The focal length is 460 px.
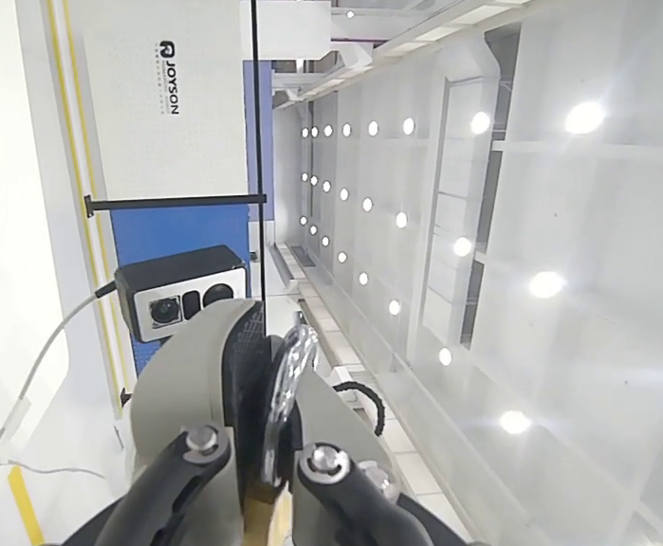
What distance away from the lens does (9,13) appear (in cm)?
48.0

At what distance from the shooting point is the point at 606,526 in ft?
13.50

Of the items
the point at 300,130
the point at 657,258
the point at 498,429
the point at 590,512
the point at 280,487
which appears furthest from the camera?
the point at 300,130

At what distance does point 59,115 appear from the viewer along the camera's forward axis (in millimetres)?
2469

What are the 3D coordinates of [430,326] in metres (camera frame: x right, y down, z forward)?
(1.366, 0.752, 6.480)

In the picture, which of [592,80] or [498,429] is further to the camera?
[498,429]

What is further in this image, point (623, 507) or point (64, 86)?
point (623, 507)

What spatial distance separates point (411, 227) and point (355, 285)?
1700 millimetres

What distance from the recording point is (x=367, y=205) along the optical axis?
791.1 centimetres

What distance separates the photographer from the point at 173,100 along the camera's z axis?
8.436ft

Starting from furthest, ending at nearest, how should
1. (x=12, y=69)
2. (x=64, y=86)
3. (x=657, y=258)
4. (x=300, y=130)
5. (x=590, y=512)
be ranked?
1. (x=300, y=130)
2. (x=590, y=512)
3. (x=657, y=258)
4. (x=64, y=86)
5. (x=12, y=69)

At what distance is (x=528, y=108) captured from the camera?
5060 millimetres

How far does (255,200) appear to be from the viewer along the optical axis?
9.447ft

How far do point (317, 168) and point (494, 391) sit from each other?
511.8 cm

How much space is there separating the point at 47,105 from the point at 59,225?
1.993 ft

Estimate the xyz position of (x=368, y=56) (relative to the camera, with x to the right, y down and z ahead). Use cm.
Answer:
(47.8, -290.8, 671.9)

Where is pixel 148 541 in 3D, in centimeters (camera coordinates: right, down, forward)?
(-3.1, 4.5, 6.7)

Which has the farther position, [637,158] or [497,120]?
[497,120]

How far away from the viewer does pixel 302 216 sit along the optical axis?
875.9 centimetres

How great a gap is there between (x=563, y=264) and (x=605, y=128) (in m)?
1.21

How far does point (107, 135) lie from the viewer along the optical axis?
2.56 metres

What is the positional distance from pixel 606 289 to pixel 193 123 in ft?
12.18

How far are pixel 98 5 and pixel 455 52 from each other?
15.184 ft
